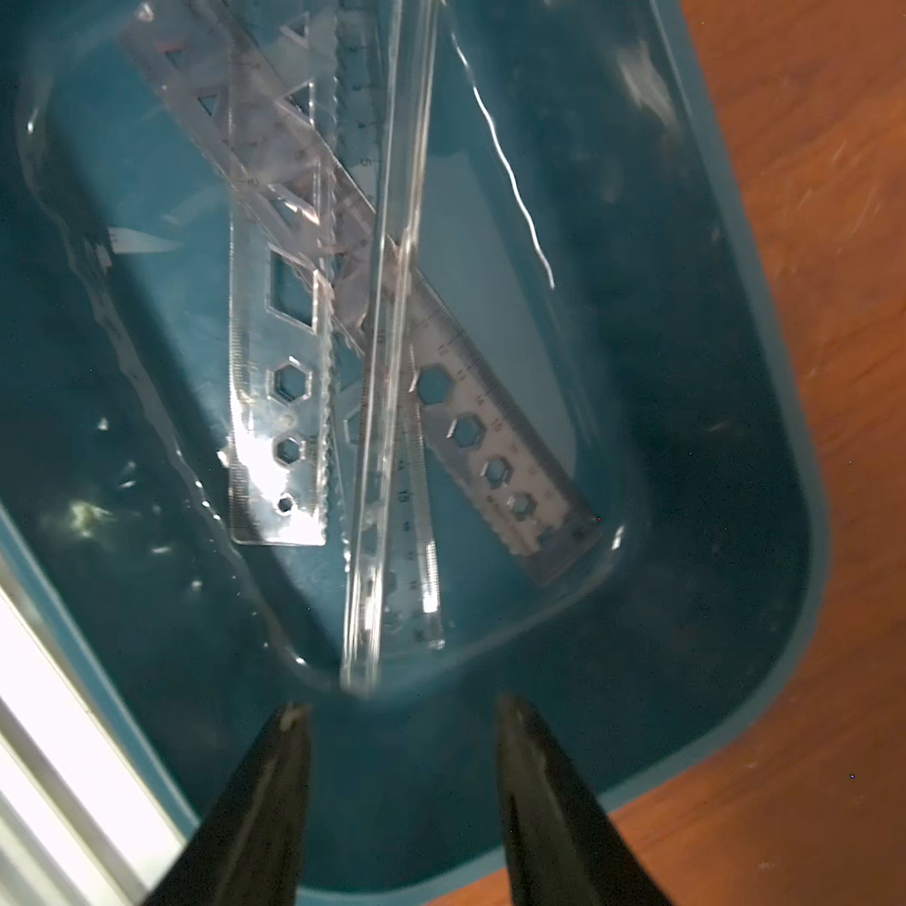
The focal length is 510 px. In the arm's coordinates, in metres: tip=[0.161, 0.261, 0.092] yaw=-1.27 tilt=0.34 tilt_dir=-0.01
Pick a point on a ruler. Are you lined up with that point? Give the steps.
Ruler: at (485, 442)
Where the gripper would land: (391, 569)
Gap right in the picture: about 0.030 m
Gap up in the picture: about 0.041 m
Picture right, in the arm's axes = (cos(yaw), sin(yaw)) = (cos(-1.27), sin(-1.27)) = (0.296, -0.955)
Picture up, in the arm's axes = (-sin(yaw), cos(yaw)) = (0.955, 0.296)
Move = gap right * picture right + gap up * picture up = 0.030 * (0.296, -0.955) + 0.041 * (0.955, 0.296) = (0.048, -0.017) m
Target = tip + move = (0.161, 0.261) + (0.048, -0.017) = (0.209, 0.244) m
Length of the move = sqrt(0.048^2 + (-0.017)^2) = 0.051 m
Lined up (within 0.02 m)? 0.051 >= 0.02, so no
